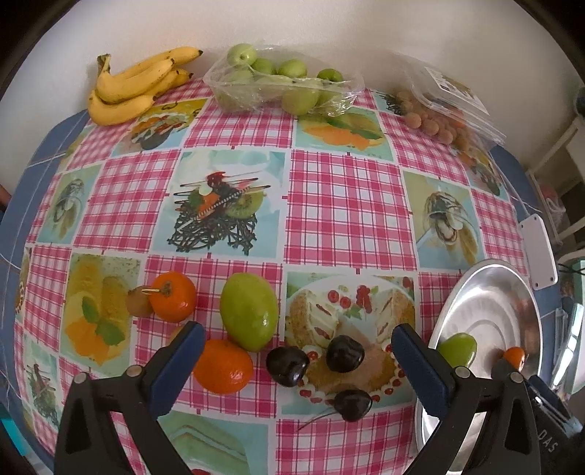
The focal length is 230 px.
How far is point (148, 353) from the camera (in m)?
0.143
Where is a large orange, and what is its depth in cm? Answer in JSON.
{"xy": [224, 368], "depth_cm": 11.9}
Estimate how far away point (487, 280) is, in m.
0.173
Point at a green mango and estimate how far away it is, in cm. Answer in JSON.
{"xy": [248, 302], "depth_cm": 13.4}
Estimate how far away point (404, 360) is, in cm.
8.9
